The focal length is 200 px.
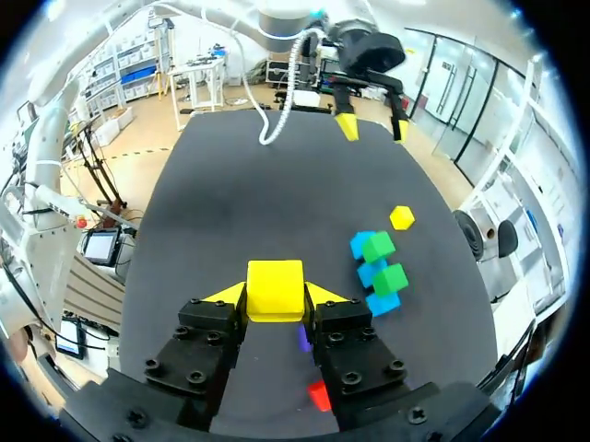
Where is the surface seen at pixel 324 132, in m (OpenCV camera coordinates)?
(0.115, -0.227, 0.498)

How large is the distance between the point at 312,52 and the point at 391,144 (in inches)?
80.89

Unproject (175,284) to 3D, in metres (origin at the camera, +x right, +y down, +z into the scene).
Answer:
(-0.138, 0.091, 0.214)

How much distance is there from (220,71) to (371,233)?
306.9cm

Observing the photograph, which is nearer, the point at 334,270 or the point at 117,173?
the point at 334,270

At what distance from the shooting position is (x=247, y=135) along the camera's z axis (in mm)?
444

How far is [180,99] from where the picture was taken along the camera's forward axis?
8.533 feet

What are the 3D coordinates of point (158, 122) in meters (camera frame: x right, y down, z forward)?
(-1.693, -1.246, 2.050)

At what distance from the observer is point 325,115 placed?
579 mm

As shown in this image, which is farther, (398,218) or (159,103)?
(159,103)

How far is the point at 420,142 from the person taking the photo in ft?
8.28

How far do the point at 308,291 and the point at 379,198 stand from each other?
12.75 inches

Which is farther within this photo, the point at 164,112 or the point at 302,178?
the point at 164,112

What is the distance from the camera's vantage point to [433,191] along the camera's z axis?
0.40m

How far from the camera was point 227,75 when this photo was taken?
3.01 m

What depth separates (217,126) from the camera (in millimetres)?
466

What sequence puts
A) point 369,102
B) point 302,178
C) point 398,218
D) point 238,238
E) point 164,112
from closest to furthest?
point 238,238 < point 398,218 < point 302,178 < point 164,112 < point 369,102

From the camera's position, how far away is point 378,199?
35.1 cm

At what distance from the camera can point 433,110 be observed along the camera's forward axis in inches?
105.44

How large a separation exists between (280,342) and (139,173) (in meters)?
1.88

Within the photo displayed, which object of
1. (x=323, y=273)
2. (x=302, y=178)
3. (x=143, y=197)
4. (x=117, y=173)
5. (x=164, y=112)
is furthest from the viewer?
(x=164, y=112)

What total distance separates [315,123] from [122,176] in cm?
185.4

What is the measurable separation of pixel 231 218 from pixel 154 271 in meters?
0.14
